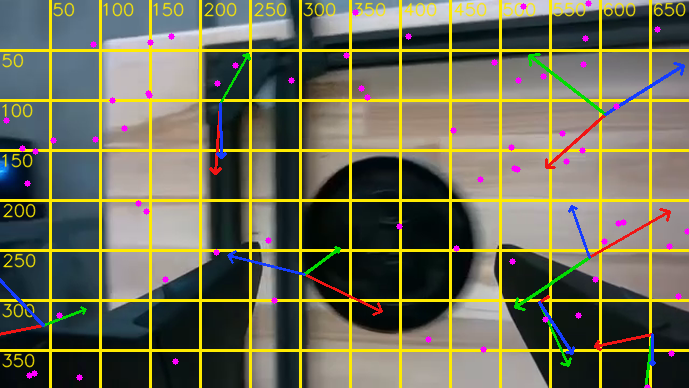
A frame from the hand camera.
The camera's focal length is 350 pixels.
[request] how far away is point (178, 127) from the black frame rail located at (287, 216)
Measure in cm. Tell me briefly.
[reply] Close to 12 cm.
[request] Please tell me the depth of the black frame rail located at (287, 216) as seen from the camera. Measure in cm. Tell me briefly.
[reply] Depth: 26 cm.
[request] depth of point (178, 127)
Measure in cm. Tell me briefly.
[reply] 29 cm or so.
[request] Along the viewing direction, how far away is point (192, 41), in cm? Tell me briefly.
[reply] 28 cm.
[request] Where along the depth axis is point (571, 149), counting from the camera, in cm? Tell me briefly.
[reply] 23 cm from the camera.
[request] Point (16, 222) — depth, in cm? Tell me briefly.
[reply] Close to 97 cm.
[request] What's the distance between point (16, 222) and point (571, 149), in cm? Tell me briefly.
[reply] 131 cm
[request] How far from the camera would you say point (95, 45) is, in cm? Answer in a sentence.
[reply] It's about 129 cm away.
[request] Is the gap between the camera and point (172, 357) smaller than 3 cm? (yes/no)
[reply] No.
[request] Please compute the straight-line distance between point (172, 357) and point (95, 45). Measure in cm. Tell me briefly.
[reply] About 164 cm.
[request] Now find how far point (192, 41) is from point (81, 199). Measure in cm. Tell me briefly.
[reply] Just about 140 cm.
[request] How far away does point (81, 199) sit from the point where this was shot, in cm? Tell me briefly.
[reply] 133 cm.
